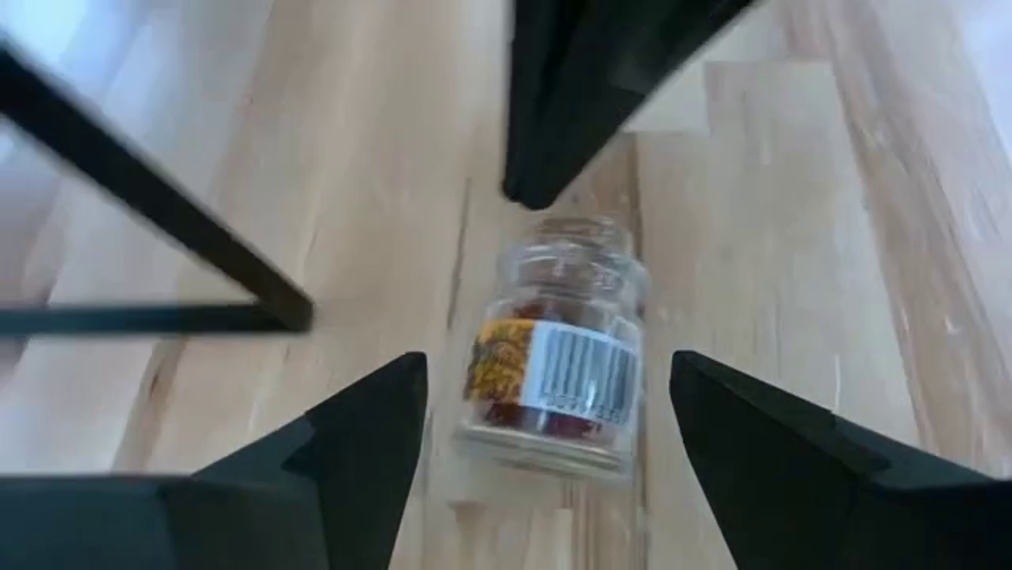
which is longer irl, the orange label near column 500, row 350 or the barcode label near column 581, row 385
The barcode label
Where the orange label near column 500, row 350 currently is, that's where the barcode label near column 581, row 385 should go; what's the move in the camera's left/right, up/down and forward/back directions?
Left 1.6 cm, up 0.6 cm, forward 0.5 cm
